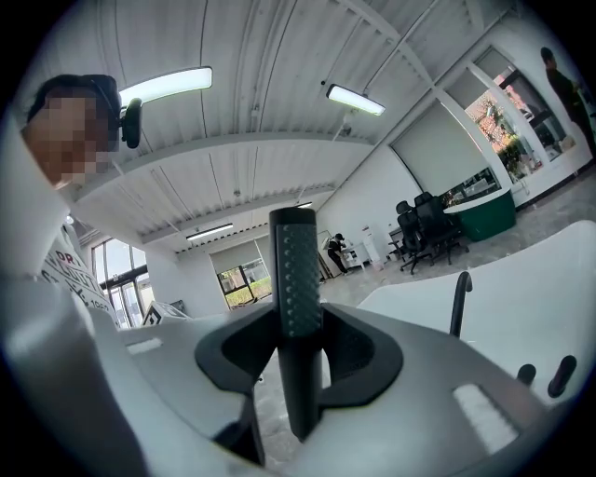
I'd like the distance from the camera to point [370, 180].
Around 3365 millimetres

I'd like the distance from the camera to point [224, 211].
Around 3021 millimetres

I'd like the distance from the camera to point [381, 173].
Around 3050 millimetres

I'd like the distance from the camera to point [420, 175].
Around 2417 millimetres

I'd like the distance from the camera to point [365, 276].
Around 3255 millimetres

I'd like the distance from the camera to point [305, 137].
Around 1929 millimetres

